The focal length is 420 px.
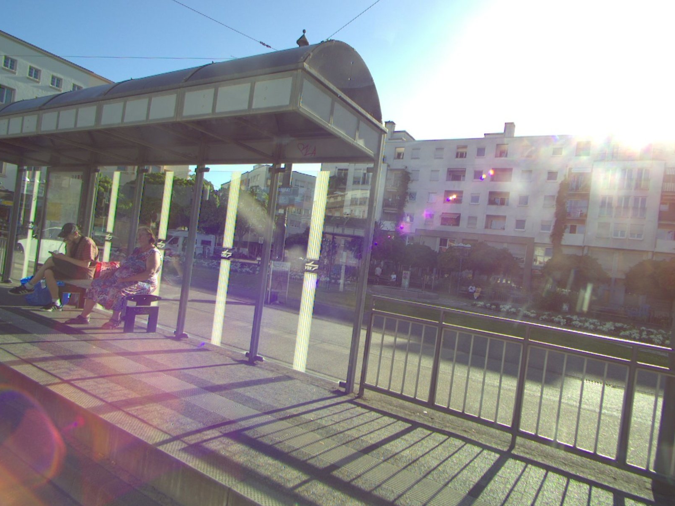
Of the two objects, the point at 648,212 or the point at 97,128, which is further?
the point at 648,212

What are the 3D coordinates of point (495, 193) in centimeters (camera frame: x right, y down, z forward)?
(1967, -705, 5144)

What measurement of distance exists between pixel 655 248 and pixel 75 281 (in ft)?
165

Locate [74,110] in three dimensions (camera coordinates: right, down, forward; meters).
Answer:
(-2.87, -1.49, 4.63)

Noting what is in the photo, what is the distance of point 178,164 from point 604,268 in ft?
162

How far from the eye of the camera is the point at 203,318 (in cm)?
777

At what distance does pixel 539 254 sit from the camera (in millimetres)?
52472

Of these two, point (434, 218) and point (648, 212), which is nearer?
point (648, 212)

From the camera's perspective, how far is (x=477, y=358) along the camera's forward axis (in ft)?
27.1

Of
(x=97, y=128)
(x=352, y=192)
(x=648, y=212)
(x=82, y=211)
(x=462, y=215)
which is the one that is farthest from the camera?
(x=352, y=192)

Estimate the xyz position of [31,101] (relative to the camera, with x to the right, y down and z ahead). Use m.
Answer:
(-3.96, -1.88, 5.52)

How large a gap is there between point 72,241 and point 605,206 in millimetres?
54653

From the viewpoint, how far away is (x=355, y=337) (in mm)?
8529

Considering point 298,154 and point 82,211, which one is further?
point 82,211

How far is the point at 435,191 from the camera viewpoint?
5449 cm

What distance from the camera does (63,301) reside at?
636 centimetres

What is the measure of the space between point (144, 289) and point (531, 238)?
4936cm

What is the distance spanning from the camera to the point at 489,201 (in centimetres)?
5138

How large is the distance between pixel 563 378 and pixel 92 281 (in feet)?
26.4

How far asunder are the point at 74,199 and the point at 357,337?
5.62m

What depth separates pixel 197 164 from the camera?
545 centimetres

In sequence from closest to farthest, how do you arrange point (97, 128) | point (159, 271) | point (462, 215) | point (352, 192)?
point (97, 128) < point (159, 271) < point (462, 215) < point (352, 192)

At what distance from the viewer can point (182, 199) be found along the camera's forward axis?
147 ft
